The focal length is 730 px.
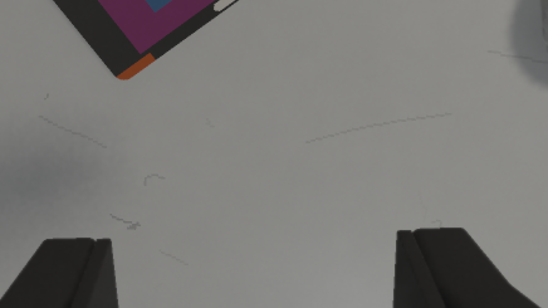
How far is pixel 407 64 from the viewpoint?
0.200m

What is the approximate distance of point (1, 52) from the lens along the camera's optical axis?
0.190 meters

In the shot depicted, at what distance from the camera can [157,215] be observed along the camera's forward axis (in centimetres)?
21.1

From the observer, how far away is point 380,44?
0.647 ft

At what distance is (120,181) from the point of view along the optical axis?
8.12 inches

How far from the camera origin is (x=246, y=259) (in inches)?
8.62

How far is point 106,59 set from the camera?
0.192 meters

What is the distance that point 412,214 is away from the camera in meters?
0.218

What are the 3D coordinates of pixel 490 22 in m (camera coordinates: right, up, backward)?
(0.058, 0.036, -0.197)

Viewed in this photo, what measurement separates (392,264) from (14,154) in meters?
0.116

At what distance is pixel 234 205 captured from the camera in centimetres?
21.2

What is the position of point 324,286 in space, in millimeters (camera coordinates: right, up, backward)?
(16, -40, -224)

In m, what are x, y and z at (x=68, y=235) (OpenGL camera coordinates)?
(-0.060, -0.024, -0.211)
